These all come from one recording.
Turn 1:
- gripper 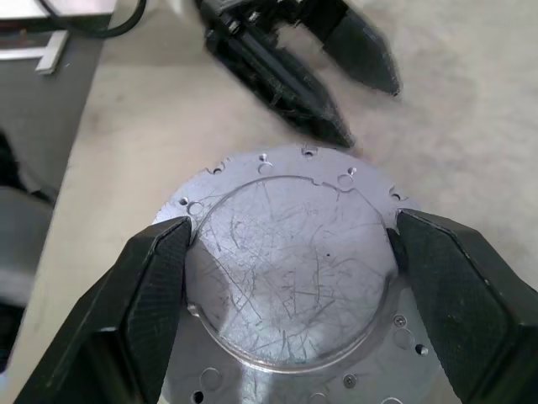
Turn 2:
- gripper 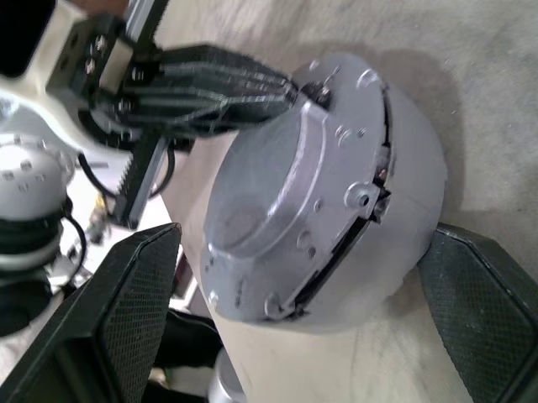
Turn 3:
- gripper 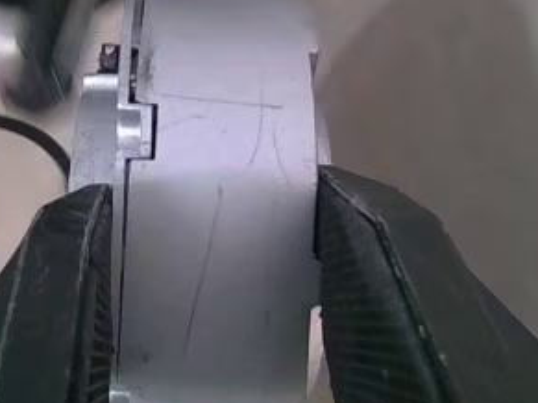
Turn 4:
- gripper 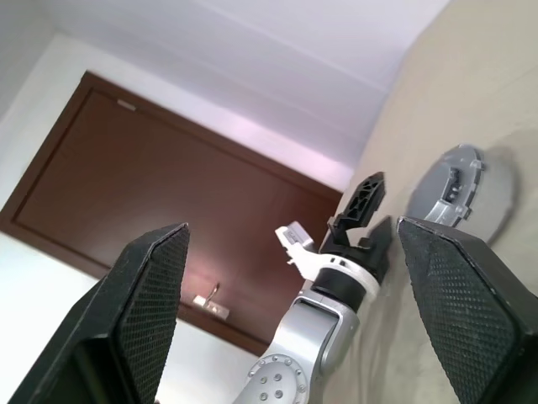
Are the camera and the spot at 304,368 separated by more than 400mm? no
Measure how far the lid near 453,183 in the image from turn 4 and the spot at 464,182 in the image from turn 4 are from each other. Around 8mm.
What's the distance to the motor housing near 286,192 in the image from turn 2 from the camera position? 88mm or so.
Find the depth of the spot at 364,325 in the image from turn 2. It's roughly 114mm from the lens.
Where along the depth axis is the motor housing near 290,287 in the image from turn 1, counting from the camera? 92mm, roughly.
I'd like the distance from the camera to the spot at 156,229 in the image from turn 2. Looks like 88mm.
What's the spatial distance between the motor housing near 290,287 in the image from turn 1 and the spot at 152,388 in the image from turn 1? Just about 41mm.
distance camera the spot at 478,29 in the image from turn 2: Approximately 103mm.
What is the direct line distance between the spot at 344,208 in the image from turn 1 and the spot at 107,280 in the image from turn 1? Estimated: 69mm.
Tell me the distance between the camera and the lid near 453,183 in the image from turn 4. Approximately 258mm.
